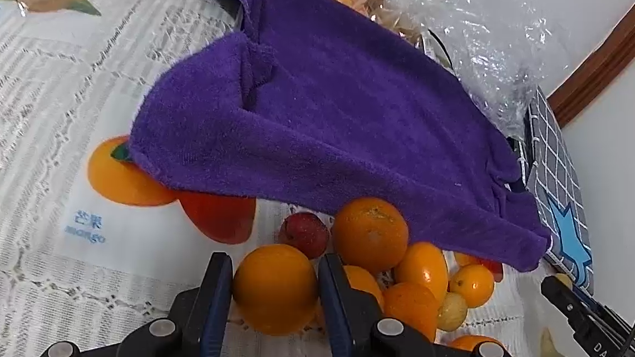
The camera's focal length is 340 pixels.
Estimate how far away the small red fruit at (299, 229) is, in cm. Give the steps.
Actual size ≈ 2.3 cm
Edge pixels: (284, 221), (326, 244)
Size in pixels = √((326 − 284)² + (244 − 221)²) = 48 px
Distance from the camera = focal length × actual size ÷ size in pixels = 340 × 2.3 ÷ 48 = 16.3 cm
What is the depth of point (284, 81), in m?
0.235
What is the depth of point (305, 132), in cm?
21.6
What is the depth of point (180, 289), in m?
0.131
